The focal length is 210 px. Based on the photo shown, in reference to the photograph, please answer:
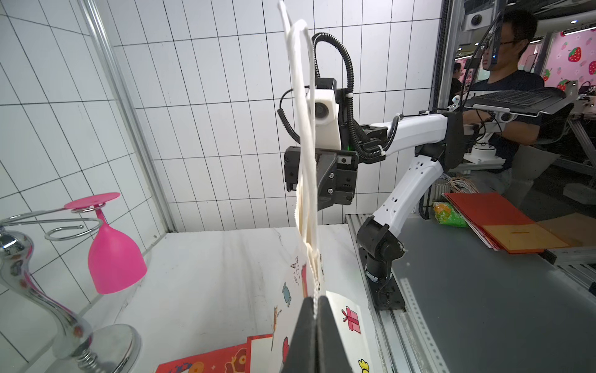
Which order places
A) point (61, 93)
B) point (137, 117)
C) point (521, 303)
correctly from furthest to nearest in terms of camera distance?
point (137, 117) > point (61, 93) > point (521, 303)

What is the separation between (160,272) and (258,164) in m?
0.407

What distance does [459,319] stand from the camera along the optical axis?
0.396m

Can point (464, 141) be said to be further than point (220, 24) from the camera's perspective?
No

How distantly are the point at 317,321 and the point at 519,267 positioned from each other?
666 millimetres

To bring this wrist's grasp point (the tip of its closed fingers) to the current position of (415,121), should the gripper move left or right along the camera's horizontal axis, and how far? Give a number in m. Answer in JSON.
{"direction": "right", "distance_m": 0.202}

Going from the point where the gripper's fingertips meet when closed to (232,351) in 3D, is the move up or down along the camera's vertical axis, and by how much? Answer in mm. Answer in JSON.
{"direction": "down", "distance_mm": 206}

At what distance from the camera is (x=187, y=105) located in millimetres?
677

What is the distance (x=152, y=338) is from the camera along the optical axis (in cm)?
37.6

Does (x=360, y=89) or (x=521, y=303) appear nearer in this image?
(x=521, y=303)

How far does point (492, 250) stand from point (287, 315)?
676 mm

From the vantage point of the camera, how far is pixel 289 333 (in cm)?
7.5

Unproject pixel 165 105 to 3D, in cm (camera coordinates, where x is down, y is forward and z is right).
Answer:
(-24.7, 67.6, -46.2)

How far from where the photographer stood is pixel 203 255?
0.553m

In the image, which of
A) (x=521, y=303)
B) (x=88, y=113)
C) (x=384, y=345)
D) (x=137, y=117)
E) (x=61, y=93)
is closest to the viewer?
(x=384, y=345)

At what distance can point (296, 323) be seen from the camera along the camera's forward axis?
68mm

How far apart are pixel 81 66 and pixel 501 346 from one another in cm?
106.7

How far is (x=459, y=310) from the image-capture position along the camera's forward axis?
410 millimetres

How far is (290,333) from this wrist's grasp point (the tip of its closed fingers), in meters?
0.021

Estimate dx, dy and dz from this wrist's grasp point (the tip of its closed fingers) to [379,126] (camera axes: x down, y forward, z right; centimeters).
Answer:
(-14.0, 23.5, 11.1)

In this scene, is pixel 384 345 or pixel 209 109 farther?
pixel 209 109

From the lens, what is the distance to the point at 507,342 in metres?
0.360

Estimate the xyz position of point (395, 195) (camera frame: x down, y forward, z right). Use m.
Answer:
(0.018, 0.480, 0.198)

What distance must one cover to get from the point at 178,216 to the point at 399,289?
74.1 cm

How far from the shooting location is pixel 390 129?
1.205ft

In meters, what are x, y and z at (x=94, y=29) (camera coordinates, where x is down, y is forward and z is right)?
(-0.394, 0.558, -0.571)

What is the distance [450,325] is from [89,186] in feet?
2.909
